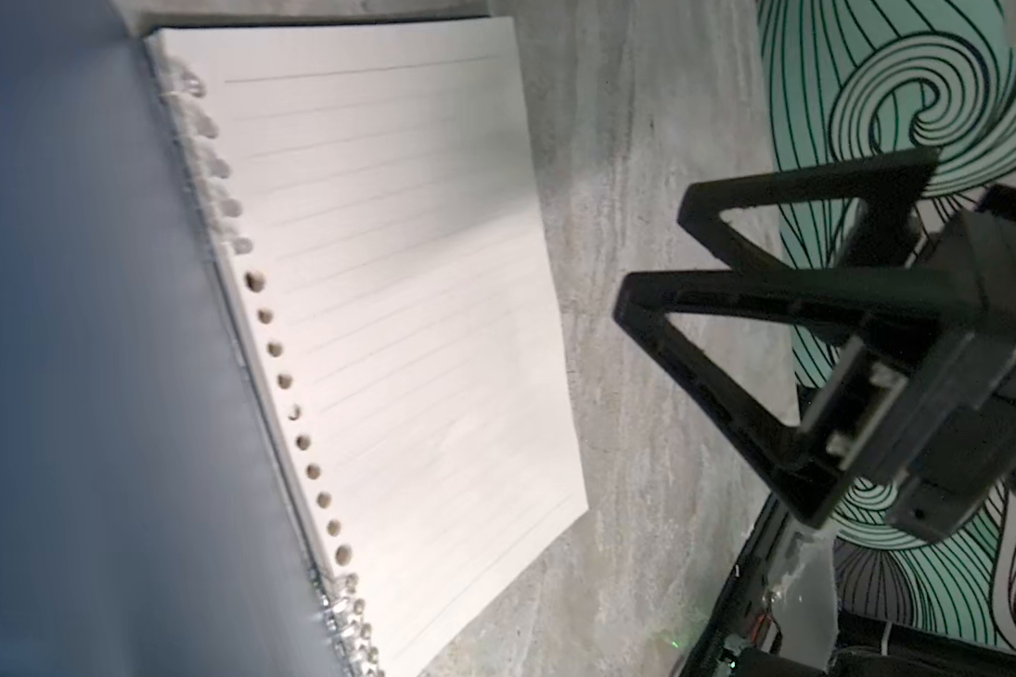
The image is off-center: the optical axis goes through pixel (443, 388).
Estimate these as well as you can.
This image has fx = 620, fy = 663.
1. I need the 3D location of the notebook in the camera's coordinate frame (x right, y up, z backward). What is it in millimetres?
(-28, 82, -202)
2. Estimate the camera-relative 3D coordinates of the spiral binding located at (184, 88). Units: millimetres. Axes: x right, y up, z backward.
(-67, 79, -165)
